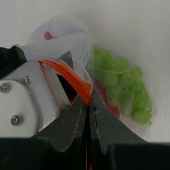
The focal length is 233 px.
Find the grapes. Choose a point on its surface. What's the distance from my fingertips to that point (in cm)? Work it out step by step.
Where the fingertips would meet: at (88, 94), depth: about 14.9 cm
Grapes: at (121, 81), depth: about 31.3 cm
Ahead = object depth - fingertip depth = 31.3 - 14.9 = 16.4 cm
Right of the fingertips: about 4.1 cm
Down from the fingertips: about 0.5 cm
Straight-line distance = sqrt(ahead^2 + right^2 + down^2) = sqrt(16.4^2 + 4.1^2 + 0.5^2) = 16.9 cm
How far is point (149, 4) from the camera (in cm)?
34.6
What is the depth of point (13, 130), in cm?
12.7
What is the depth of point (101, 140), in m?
0.073
